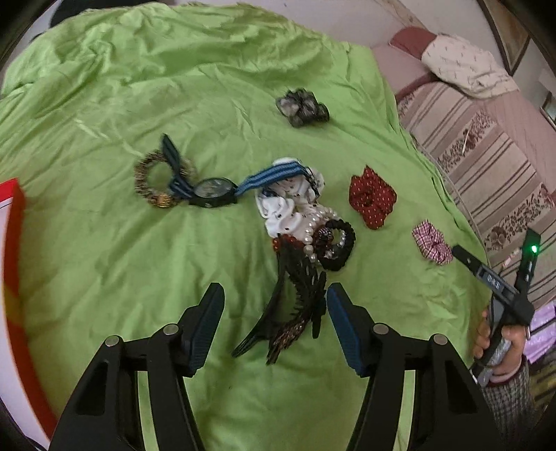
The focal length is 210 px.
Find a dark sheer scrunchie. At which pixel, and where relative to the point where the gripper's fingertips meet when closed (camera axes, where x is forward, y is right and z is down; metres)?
(302, 107), offset (0.200, 0.047, -0.256)

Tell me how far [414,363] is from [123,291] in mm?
171

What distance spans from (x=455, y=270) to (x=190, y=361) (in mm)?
436

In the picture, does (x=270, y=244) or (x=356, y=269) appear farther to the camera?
(x=356, y=269)

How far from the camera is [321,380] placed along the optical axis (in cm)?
13.2

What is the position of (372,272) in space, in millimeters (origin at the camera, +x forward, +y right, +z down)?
(218, 106, 46)

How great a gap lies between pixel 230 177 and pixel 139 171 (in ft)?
0.314

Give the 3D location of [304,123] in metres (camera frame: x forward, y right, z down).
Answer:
(0.345, 0.049, -0.195)

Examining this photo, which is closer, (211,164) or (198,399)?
(198,399)

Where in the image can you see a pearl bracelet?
(315, 225)

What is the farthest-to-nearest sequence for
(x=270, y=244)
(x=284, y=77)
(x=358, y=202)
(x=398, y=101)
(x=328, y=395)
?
(x=398, y=101) → (x=284, y=77) → (x=358, y=202) → (x=270, y=244) → (x=328, y=395)

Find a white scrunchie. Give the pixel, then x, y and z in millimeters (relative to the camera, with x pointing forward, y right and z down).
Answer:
[288, 204], at (197, 11, -26)

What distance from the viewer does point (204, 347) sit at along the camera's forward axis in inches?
3.01

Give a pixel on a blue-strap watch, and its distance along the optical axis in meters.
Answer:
(215, 190), 0.186 meters

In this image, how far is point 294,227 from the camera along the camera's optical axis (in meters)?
0.192

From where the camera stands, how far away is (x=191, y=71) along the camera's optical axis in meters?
0.291

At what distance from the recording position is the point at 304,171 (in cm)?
18.5

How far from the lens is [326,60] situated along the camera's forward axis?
386 millimetres

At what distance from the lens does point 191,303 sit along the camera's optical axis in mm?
133

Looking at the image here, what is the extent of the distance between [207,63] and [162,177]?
292 millimetres

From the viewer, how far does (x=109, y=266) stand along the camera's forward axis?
122mm

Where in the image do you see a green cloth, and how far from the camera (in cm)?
[139,260], 13.5 cm

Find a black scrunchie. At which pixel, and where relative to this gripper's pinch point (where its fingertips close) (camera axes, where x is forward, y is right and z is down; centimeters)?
(339, 244), offset (8.7, 6.6, -2.2)
